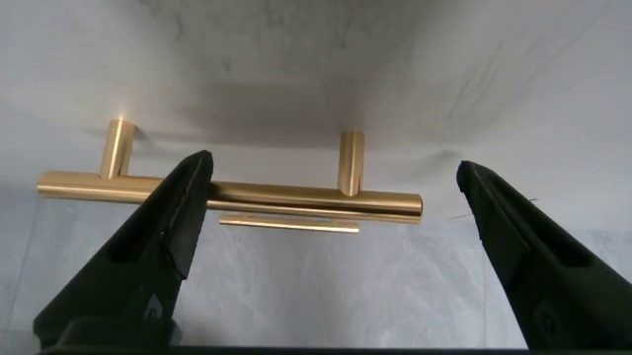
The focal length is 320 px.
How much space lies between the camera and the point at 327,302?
56.3cm

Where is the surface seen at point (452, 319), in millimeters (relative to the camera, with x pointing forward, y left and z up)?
(552, -237, -245)

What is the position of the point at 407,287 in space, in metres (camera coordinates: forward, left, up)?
(0.561, -0.161, -0.193)

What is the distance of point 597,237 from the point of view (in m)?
0.454

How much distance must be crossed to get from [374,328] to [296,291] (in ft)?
0.486

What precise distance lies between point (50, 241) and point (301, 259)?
41.2cm

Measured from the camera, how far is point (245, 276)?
570mm

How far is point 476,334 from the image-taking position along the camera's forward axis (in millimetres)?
546

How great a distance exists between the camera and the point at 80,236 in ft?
1.713

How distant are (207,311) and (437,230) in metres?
0.426

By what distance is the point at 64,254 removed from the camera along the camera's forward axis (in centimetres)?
52.3

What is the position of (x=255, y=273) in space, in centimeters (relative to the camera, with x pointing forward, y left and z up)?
(57.0, 10.4, -17.2)

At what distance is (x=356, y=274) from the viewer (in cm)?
56.6

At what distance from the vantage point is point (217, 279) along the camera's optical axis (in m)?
0.569

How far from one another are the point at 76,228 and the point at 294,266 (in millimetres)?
363

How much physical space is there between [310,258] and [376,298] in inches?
5.24

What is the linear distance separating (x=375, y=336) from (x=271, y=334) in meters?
0.180

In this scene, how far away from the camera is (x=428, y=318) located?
1.817 feet
